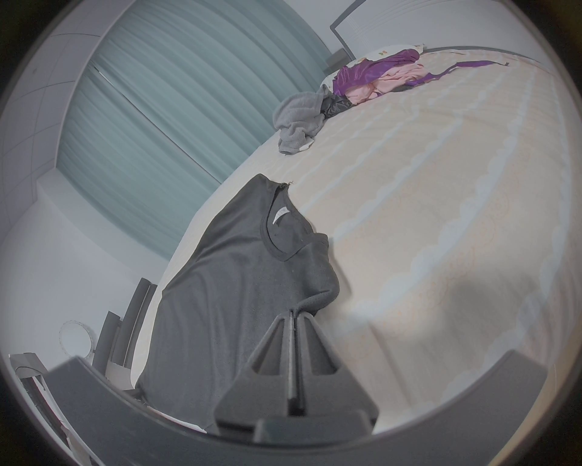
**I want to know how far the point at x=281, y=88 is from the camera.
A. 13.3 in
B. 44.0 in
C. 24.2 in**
B

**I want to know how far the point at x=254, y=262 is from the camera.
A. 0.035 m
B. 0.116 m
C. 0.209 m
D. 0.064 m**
C

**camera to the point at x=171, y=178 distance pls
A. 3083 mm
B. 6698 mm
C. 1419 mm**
C

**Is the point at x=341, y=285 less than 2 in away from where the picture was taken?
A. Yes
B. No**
B

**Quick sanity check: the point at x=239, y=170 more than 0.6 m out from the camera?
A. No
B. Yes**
B

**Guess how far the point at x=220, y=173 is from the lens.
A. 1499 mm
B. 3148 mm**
A

